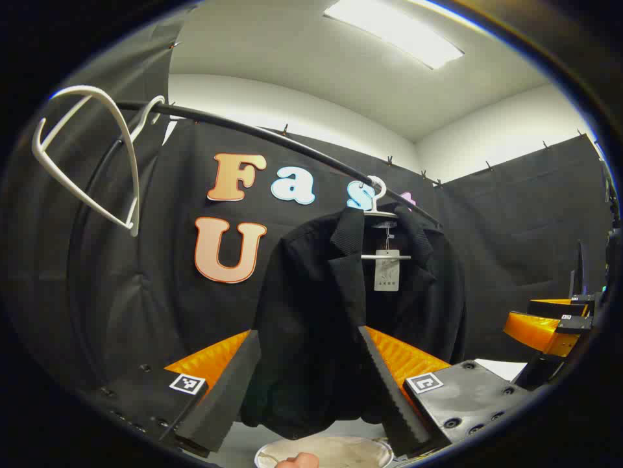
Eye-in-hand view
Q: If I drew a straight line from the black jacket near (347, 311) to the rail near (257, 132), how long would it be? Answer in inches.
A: About 13.6 inches
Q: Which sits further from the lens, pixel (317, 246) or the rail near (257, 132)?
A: Pixel (317, 246)
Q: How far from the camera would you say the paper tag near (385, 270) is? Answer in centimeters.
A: About 37.8 centimeters
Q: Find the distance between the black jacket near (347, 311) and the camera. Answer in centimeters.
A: About 30.3 centimeters
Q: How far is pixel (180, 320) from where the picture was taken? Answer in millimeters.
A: About 711 millimeters
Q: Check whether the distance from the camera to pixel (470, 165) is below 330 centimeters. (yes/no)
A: Yes
